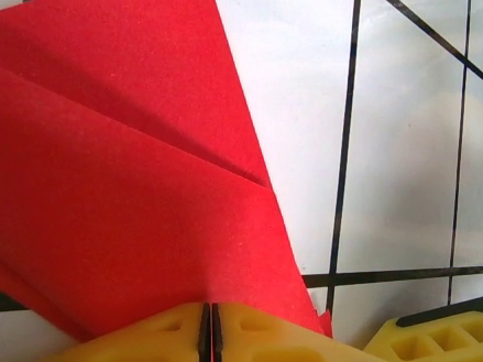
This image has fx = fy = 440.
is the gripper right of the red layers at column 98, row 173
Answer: yep
